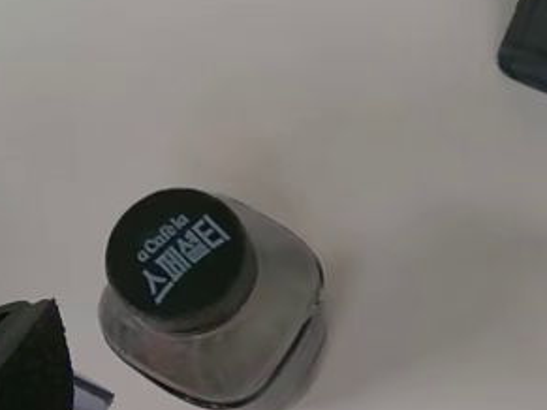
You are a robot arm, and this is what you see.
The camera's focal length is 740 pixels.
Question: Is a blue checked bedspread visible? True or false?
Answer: False.

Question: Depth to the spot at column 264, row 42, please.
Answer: The spot at column 264, row 42 sits 41.9 centimeters from the camera.

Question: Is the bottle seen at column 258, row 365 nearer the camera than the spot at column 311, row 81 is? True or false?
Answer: True.

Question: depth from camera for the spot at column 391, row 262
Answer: The spot at column 391, row 262 is at a depth of 36.4 centimeters.

